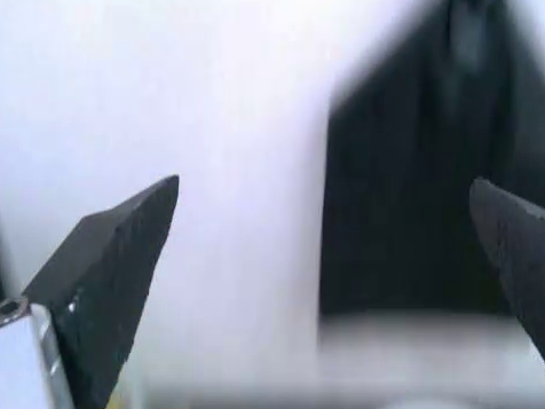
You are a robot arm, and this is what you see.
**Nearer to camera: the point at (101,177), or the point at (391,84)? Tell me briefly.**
The point at (391,84).

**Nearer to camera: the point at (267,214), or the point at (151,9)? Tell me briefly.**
The point at (151,9).

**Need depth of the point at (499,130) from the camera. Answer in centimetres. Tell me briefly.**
The camera is 43 cm from the point at (499,130).

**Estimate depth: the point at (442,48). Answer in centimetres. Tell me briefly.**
Around 40 cm.

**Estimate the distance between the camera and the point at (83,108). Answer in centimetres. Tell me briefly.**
The camera is 46 cm from the point at (83,108).

